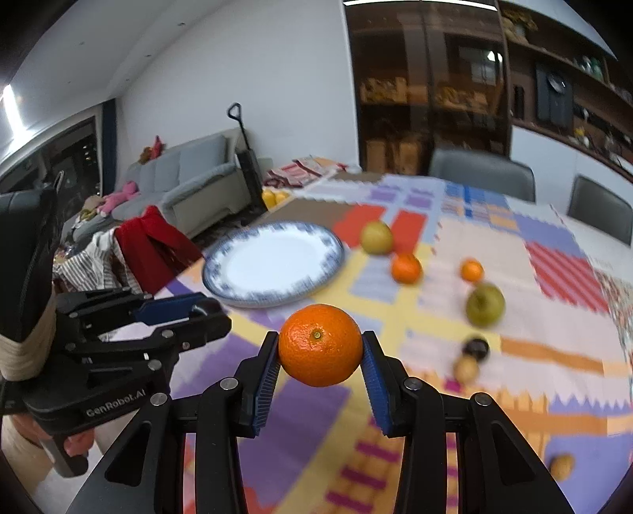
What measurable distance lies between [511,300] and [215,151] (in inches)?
92.61

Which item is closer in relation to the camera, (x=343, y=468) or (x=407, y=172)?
(x=343, y=468)

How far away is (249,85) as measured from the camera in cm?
155.3

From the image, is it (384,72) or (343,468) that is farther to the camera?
(384,72)

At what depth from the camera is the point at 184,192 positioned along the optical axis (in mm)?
1545

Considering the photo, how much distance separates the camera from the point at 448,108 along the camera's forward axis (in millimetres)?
916

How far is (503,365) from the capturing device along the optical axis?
187 mm

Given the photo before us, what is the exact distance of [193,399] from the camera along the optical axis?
0.066m

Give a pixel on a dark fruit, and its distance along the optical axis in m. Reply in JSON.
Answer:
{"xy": [476, 348], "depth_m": 0.190}

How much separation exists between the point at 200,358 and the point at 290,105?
1.904m

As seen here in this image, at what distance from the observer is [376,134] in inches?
49.37

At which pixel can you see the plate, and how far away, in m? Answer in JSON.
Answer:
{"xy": [273, 269], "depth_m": 0.352}

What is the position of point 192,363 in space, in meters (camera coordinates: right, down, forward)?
(-0.144, 0.102, 0.235)

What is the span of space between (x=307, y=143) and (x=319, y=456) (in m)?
1.929

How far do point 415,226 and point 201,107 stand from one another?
260.6cm

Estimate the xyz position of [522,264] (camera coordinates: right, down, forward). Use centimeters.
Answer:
(33.8, -1.4, 30.4)

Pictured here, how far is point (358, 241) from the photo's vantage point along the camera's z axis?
395 millimetres

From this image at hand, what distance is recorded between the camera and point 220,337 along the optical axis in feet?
0.510

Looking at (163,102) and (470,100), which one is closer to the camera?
(470,100)
